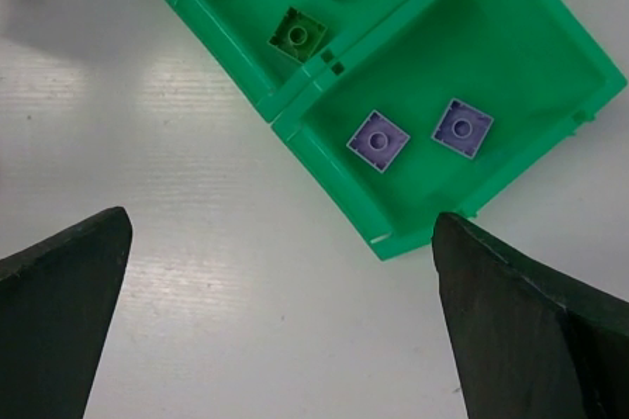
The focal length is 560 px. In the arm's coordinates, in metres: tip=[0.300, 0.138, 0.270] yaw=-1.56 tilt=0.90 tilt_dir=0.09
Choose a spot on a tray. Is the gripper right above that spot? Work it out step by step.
Tray: at (555, 4)
Where the gripper would land: (327, 189)
Offset right in the picture ≈ 0.132 m
Offset up in the picture ≈ 0.108 m
Picture right, in the arm's axes = (cos(yaw), sin(yaw)) = (cos(-1.56), sin(-1.56)) = (0.011, -1.000)
Picture up, in the arm's axes = (-sin(yaw), cos(yaw)) = (1.000, 0.011)
Move = offset right · picture right + offset up · picture up = 0.132 · (0.011, -1.000) + 0.108 · (1.000, 0.011) = (0.109, -0.131) m
Goal = tip + move = (0.300, 0.138) + (0.109, -0.131) = (0.409, 0.007) m
Length of the move = √(0.109² + (-0.131)²) = 0.170 m
Lined up (within 0.02 m)? 0.170 ≥ 0.02, so no
